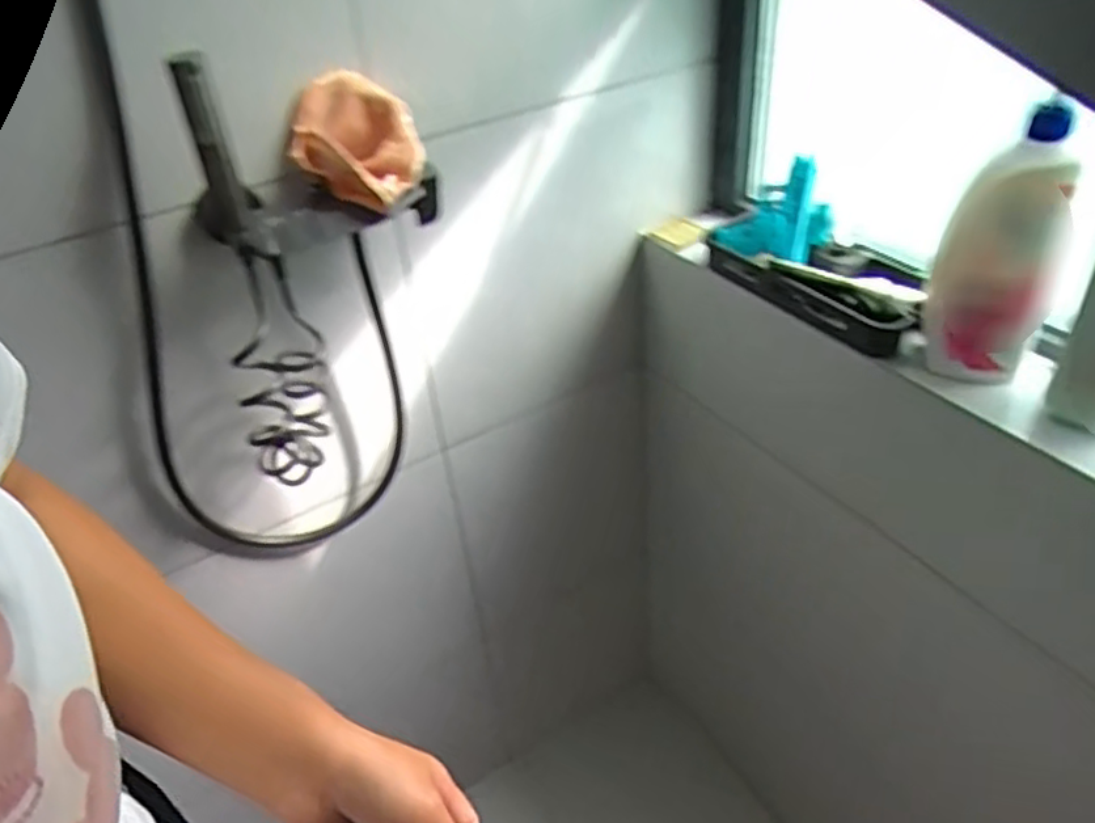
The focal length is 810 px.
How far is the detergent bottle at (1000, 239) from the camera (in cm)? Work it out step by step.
Endpoints: (1054, 97), (972, 383)
True size ≈ 25.6 cm
Size in the image = √((1054 - 972)² + (383 - 97)²) = 298 px
Distance from the camera = focal length · true size / size in the image = 810 · 25.6 / 298 = 69.6 cm
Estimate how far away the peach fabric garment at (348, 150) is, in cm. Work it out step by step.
Endpoints: (297, 101), (419, 183)
True size ≈ 13.3 cm
Size in the image = √((419 - 297)² + (183 - 101)²) = 147 px
Distance from the camera = focal length · true size / size in the image = 810 · 13.3 / 147 = 73.3 cm
